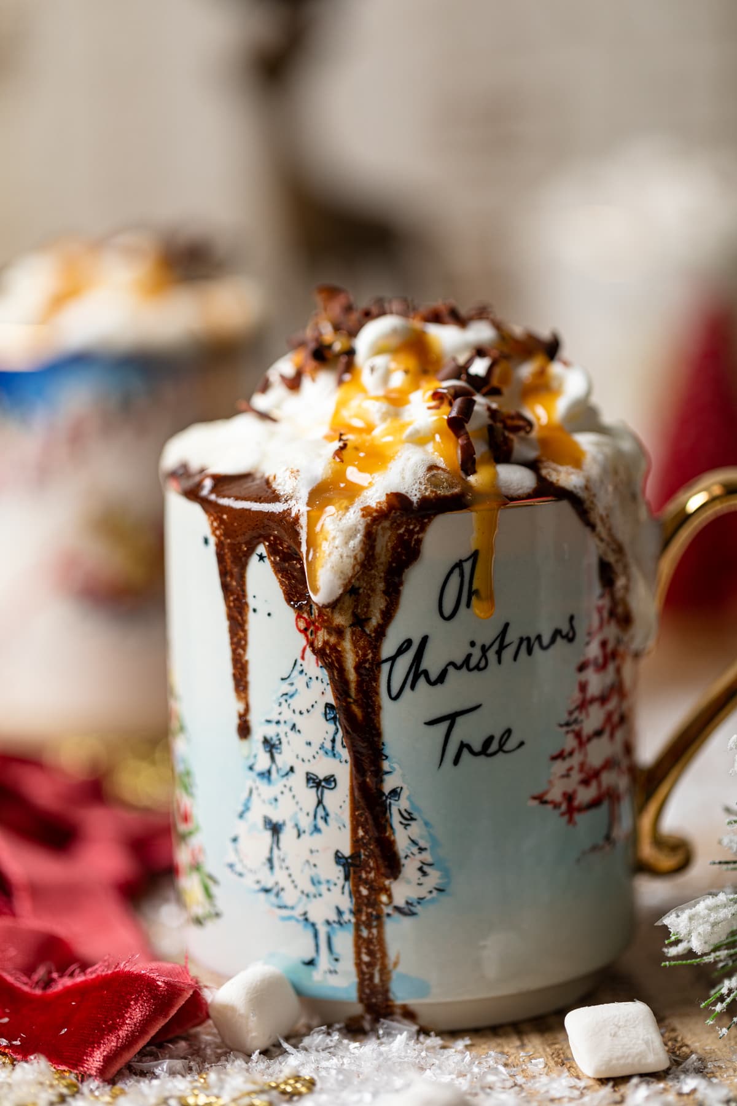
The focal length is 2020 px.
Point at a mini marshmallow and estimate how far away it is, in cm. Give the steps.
Pixel: (615, 1039)
Opposite edges: (566, 1030), (664, 1049)
Apparent size = √((664 − 566)² + (1049 − 1030)²) = 100 px
Actual size ≈ 1.8 cm
Depth = focal length × actual size / apparent size = 2020 × 1.8 / 100 = 36.4 cm
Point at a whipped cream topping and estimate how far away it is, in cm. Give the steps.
Pixel: (431, 442)
Opposite edges: (172, 438), (643, 478)
Apparent size = √((643 − 172)² + (478 − 438)²) = 473 px
Actual size ≈ 8.7 cm
Depth = focal length × actual size / apparent size = 2020 × 8.7 / 473 = 37.2 cm
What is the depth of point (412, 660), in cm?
36.2
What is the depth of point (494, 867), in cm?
37.3
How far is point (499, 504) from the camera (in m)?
0.358
